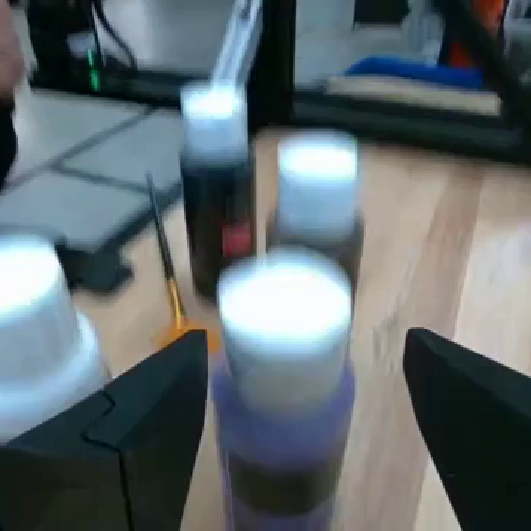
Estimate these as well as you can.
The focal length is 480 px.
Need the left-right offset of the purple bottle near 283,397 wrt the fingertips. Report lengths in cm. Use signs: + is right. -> -0.5
